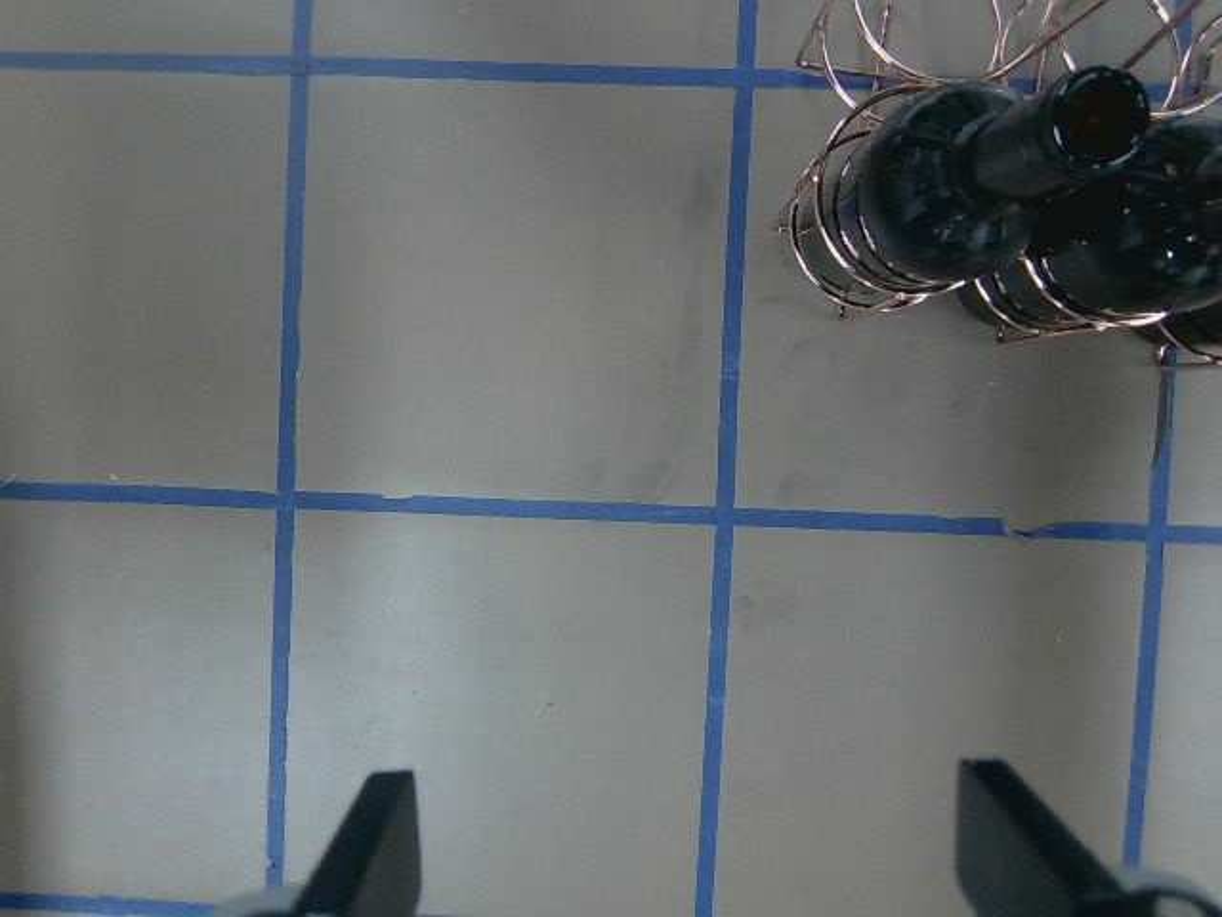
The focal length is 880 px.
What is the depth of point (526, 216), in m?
0.483
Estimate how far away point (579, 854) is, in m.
0.498
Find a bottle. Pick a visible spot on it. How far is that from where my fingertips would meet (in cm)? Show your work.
Where the fingertips would meet: at (682, 784), depth ≈ 16.0 cm
Bottle: at (944, 190), depth ≈ 30.2 cm
Ahead = object depth - fingertip depth = 30.2 - 16.0 = 14.2 cm
Right of the fingertips ≈ 9.9 cm
Down from the fingertips ≈ -15.0 cm
Straight-line distance = √(ahead² + right² + down²) = √(14.2² + 9.9² + (-15.0)²) = 22.9 cm
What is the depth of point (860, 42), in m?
0.474
